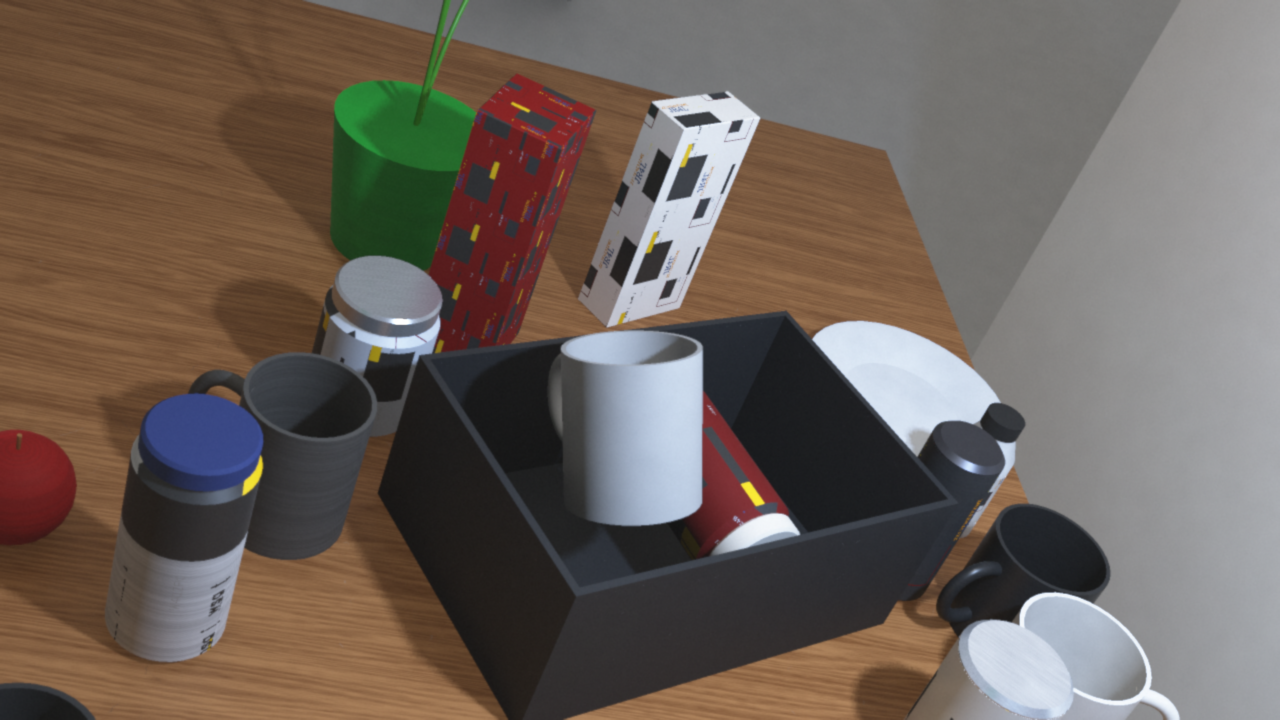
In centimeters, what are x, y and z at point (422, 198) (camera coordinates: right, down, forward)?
(-16.2, -12.0, 111.4)

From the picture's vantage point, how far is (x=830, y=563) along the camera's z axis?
93.2 centimetres

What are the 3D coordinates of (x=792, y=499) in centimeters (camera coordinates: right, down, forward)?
(11.2, 10.2, 109.7)

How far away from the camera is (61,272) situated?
3.440ft

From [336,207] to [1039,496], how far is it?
2.862 feet

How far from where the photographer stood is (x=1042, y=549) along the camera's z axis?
108.3cm

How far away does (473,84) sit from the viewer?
1.45 metres

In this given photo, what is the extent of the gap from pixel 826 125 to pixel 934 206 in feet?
0.98

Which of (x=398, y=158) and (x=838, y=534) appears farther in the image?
(x=398, y=158)

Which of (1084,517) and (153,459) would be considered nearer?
(153,459)

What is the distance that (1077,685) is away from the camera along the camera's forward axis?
3.320 feet

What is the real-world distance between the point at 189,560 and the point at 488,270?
1.152 ft

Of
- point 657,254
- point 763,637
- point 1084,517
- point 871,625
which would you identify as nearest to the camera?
point 763,637

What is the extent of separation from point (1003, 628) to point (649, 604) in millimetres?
224

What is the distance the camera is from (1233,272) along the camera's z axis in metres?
1.39

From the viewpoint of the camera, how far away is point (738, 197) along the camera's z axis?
4.753ft

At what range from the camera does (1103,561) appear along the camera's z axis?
3.415 ft
